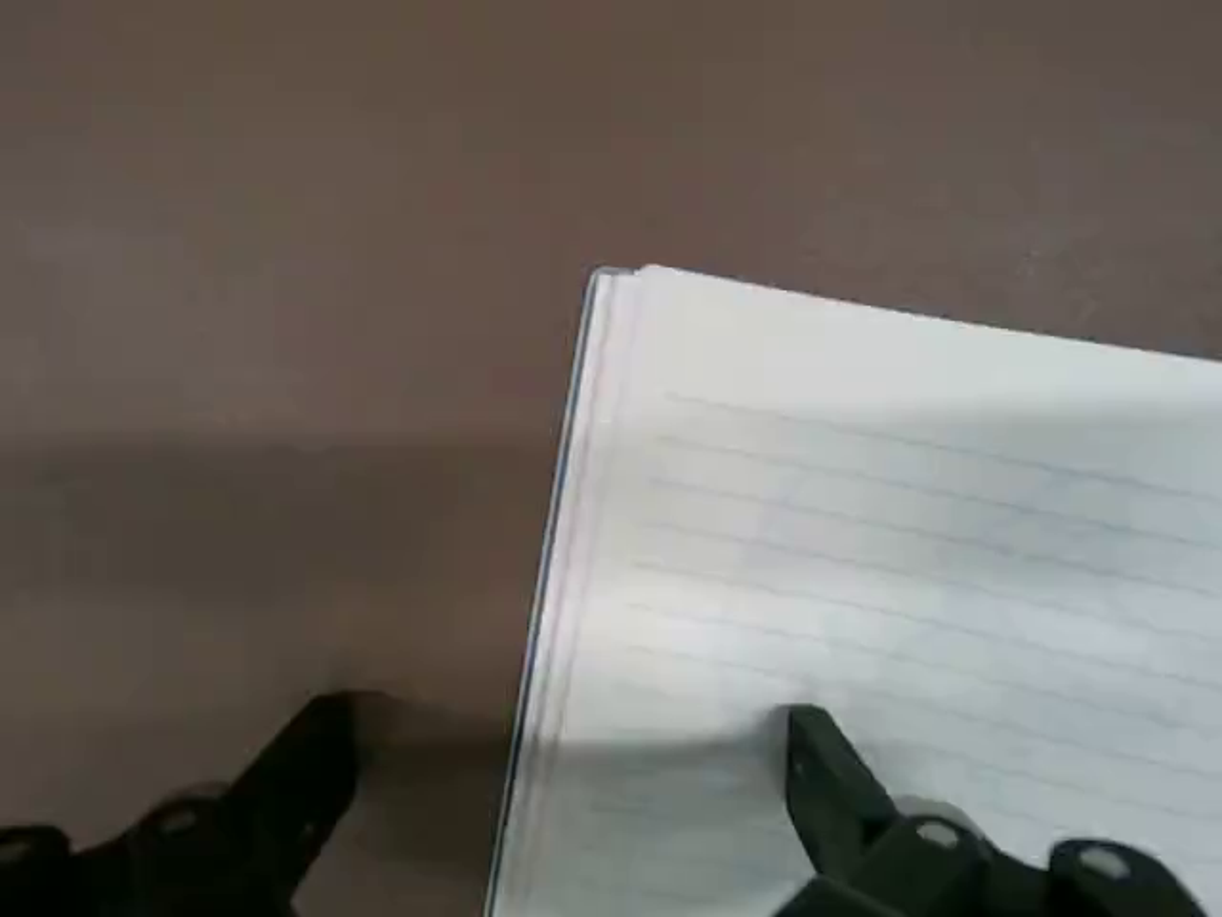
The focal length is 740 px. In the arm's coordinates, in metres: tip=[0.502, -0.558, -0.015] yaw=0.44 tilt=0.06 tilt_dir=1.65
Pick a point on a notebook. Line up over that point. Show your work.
Notebook: pixel (936, 530)
Spot straight below the gripper: (575, 709)
Offset right in the image ≈ 0.067 m
Offset up in the image ≈ 0.040 m
Image right, in the arm's axes = (cos(yaw), sin(yaw)) = (cos(0.44), sin(0.44)) = (0.905, 0.426)
Image up, in the arm's axes = (-sin(yaw), cos(yaw)) = (-0.426, 0.905)
Move = offset right · image right + offset up · image up = 0.067 · (0.905, 0.426) + 0.040 · (-0.426, 0.905) = (0.044, 0.065) m
Goal = tip + move = (0.502, -0.558) + (0.044, 0.065) = (0.546, -0.493) m
Distance to move = √(0.044² + 0.065²) = 0.078 m
Lined up already (within 0.02 m)? 0.078 ≥ 0.02, so no
